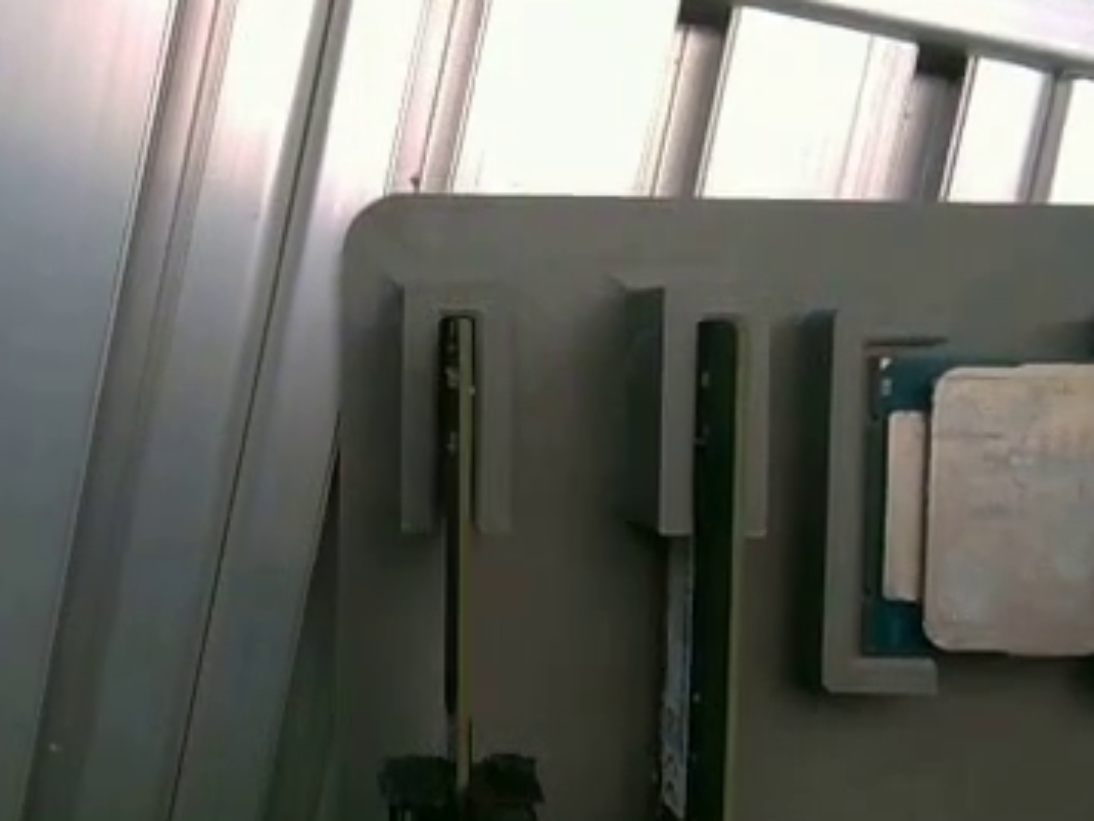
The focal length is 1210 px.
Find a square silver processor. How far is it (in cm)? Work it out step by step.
Position in the image: (1055, 461)
Edge pixels: (1048, 655), (1058, 367)
Size in the image = √((1058 - 1048)² + (655 - 367)²) = 288 px
True size ≈ 4.3 cm
Depth = focal length · true size / size in the image = 1210 · 4.3 / 288 = 18.1 cm
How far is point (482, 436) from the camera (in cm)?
16.8
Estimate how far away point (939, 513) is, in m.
0.177
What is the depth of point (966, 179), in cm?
19.6
